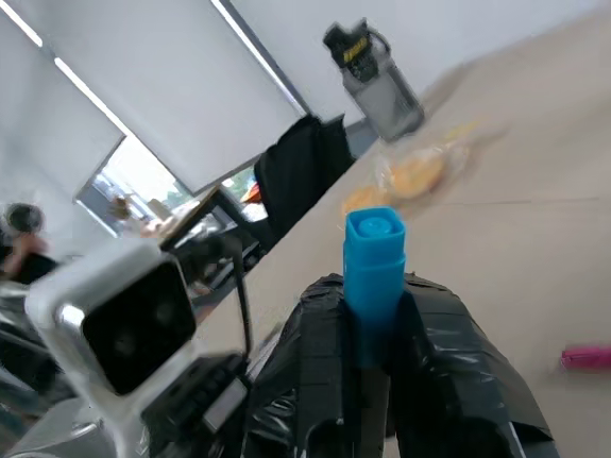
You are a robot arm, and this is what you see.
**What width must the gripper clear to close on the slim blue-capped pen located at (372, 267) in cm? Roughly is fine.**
1 cm

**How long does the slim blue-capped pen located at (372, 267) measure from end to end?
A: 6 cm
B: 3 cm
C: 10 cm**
B

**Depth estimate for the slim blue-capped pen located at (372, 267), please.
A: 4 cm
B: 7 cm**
B

